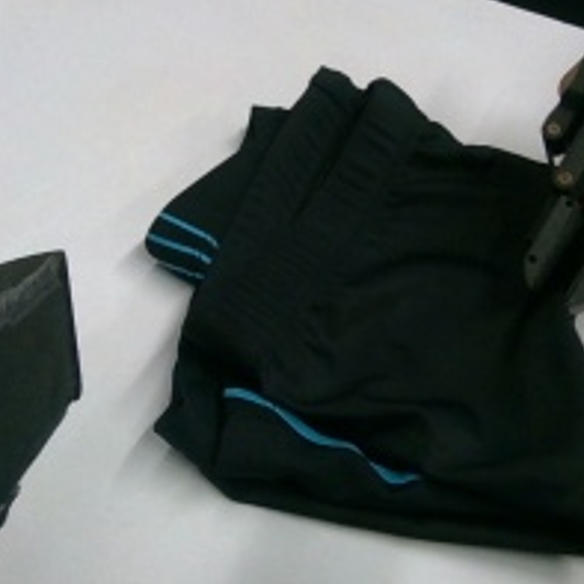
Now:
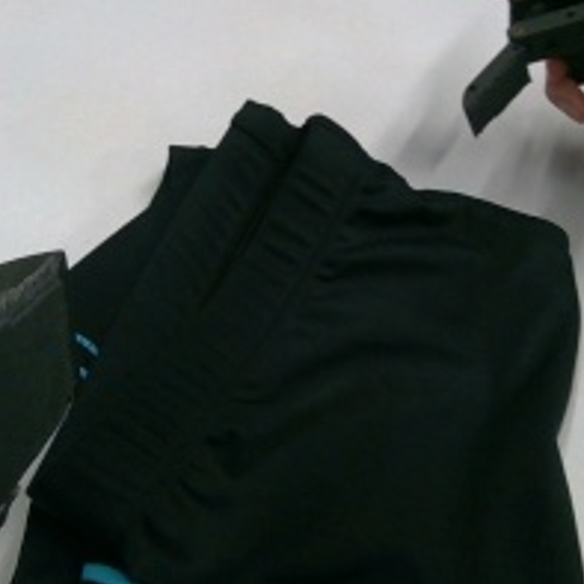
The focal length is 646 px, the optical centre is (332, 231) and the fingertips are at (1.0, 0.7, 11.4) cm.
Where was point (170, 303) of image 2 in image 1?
[270, 215]
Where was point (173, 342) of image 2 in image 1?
[276, 241]
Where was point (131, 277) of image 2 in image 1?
[235, 197]
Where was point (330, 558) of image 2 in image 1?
[411, 392]
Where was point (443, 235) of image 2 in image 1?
[483, 177]
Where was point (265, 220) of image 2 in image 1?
[340, 159]
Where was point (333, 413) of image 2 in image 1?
[403, 298]
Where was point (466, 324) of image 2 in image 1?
[504, 243]
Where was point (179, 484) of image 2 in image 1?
[294, 332]
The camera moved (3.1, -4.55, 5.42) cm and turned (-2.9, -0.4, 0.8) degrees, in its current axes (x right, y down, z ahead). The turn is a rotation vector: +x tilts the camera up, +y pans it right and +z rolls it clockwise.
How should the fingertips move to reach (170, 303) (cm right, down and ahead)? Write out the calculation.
In image 1: (270, 215)
Lens distortion: small
Corrected for the turn = (270, 215) rotated by (2.9, 0.4, -0.8) degrees = (274, 183)
Disparity in y = 183 - 303 = -120 px
Pixels from centre = 183 - 231 = -48 px
Depth = (focal length * move down - pixels from centre * move ahead) / disparity = (646 * (-4.55) - (-48) * 5.42) / (-120) = (-2939.3 - (-260.16)) / (-120) = -2679.14 / (-120) = 22.3 cm
Right of the camera = (x - centre x) * depth / focal length = (170 - 332) * 22.3 / 646 = -5.6 cm
Down from the camera = (y - centre y) * depth / focal length = (303 - 231) * 22.3 / 646 = 2.5 cm
Offset = (right, down, depth) - fingertips = (-5.6, 2.5, 22.3) - (1.0, 0.7, 11.4) = (-6.6, 1.8, 10.9) cm
Between the fingers? no
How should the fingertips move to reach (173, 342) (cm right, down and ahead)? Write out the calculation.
In image 1: (276, 241)
Lens distortion: small
Corrected for the turn = (276, 241) rotated by (2.9, 0.4, -0.8) degrees = (280, 209)
Disparity in y = 209 - 342 = -133 px
Pixels from centre = 209 - 231 = -22 px
Depth = (focal length * move down - pixels from centre * move ahead) / disparity = (646 * (-4.55) - (-22) * 5.42) / (-133) = (-2939.3 - (-119.24)) / (-133) = -2820.06 / (-133) = 21.2 cm
Right of the camera = (x - centre x) * depth / focal length = (173 - 332) * 21.2 / 646 = -5.2 cm
Down from the camera = (y - centre y) * depth / focal length = (342 - 231) * 21.2 / 646 = 3.6 cm
Offset = (right, down, depth) - fingertips = (-5.2, 3.6, 21.2) - (1.0, 0.7, 11.4) = (-6.2, 2.9, 9.8) cm
Between the fingers? no
